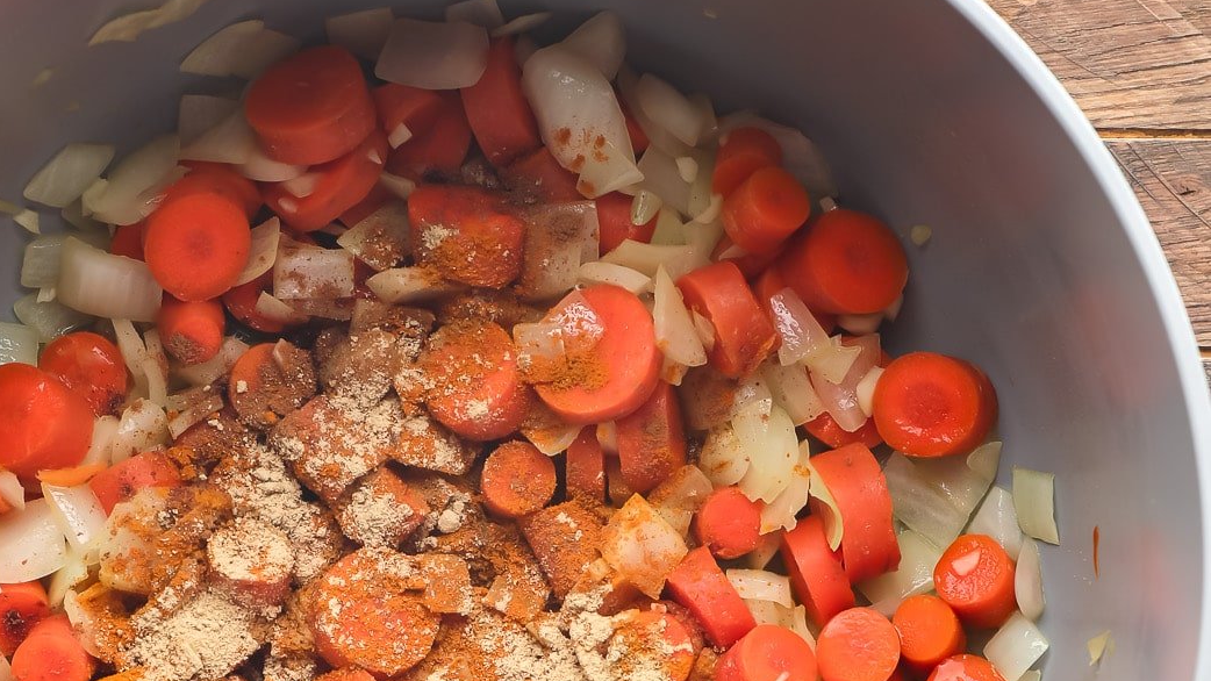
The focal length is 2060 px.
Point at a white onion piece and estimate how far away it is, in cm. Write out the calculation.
Location: (581, 121)
Opposite edges: (542, 51), (621, 188)
Span in the image = sqrt((621 - 542)^2 + (188 - 51)^2) = 158 px
True span ≈ 3.2 cm
Distance from the camera = focal length * true span / span in the image = 2060 * 3.2 / 158 = 41.7 cm
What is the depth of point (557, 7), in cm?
41.3
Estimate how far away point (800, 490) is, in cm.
42.2
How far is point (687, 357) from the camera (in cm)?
42.3
